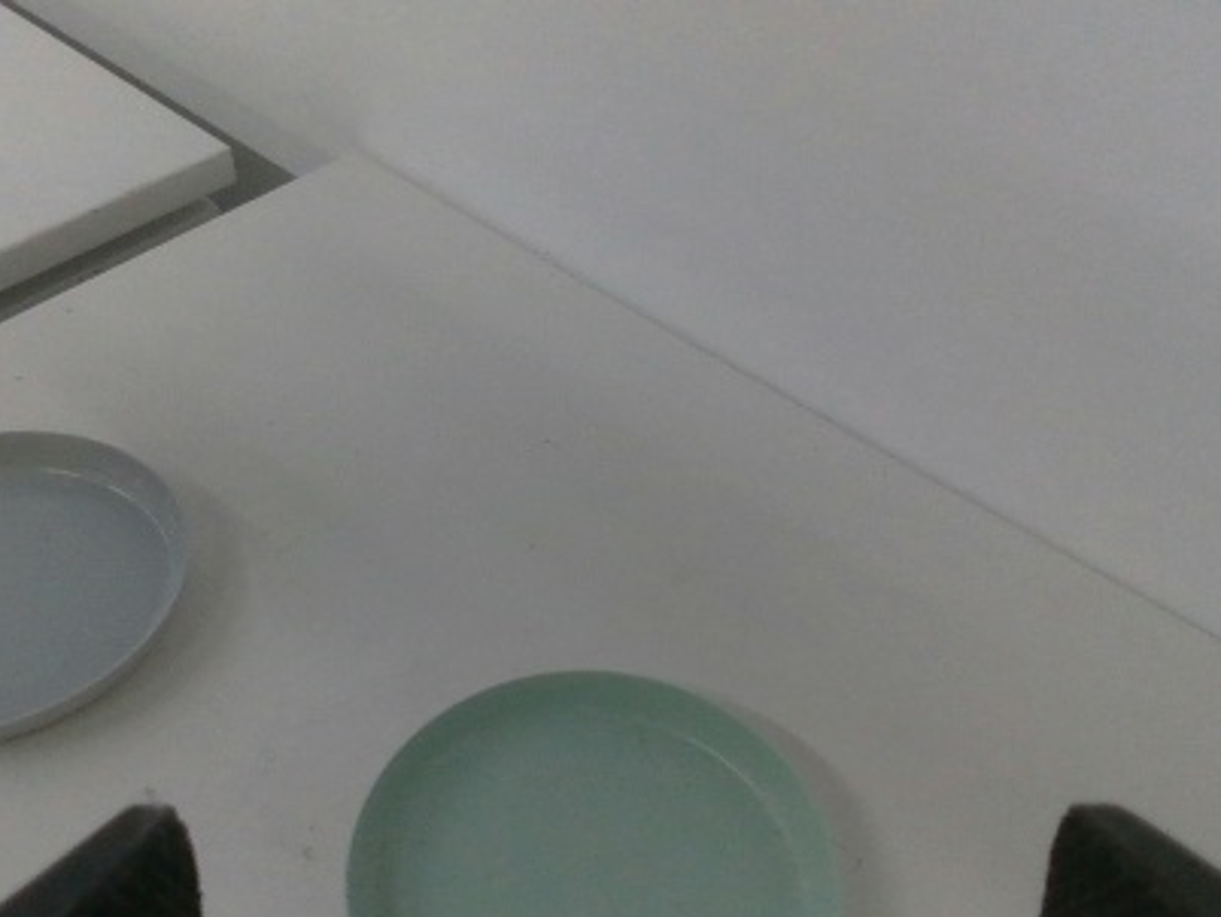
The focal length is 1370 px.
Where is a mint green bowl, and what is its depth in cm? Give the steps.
Pixel: (593, 879)
Edge pixels: (347, 882), (839, 882)
Size in the image = 839 - 347 = 492 px
True size ≈ 18.9 cm
Distance = focal length · true size / size in the image = 1370 · 18.9 / 492 = 52.6 cm
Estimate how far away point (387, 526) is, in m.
0.668
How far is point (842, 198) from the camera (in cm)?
64.8
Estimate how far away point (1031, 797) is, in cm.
57.2
